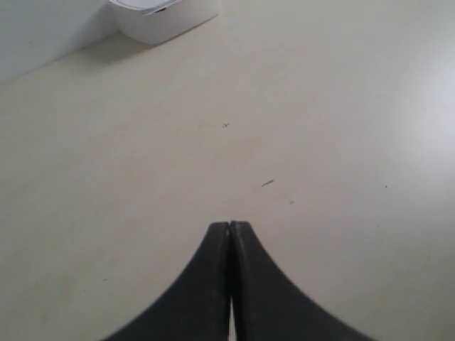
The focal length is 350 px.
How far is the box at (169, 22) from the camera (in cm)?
62.9
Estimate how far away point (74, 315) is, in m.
0.268
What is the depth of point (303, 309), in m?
0.068
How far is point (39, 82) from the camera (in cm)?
56.5
